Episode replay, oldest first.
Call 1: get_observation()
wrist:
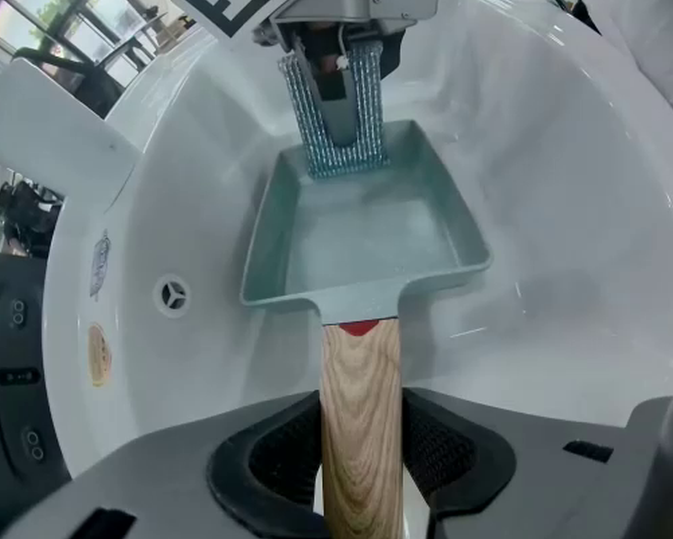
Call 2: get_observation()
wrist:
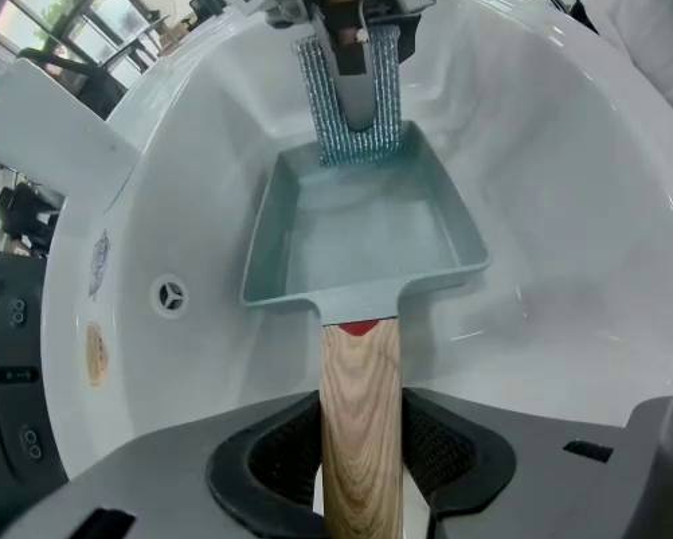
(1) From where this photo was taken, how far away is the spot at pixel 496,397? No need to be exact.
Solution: 0.10m
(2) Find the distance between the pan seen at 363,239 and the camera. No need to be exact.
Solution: 0.17m
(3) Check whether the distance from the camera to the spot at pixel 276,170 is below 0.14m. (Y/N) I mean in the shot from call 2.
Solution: N
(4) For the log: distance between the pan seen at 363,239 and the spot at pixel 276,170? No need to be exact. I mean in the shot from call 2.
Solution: 0.13m
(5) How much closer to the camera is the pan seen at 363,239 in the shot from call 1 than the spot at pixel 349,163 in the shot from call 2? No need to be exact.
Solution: 0.04m
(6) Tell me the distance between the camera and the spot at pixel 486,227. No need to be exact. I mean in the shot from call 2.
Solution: 0.16m
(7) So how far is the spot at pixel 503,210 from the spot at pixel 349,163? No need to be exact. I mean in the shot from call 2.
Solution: 0.16m
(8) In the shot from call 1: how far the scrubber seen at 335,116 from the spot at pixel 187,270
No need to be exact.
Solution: 0.16m
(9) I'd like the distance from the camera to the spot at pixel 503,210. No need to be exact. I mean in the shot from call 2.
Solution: 0.16m
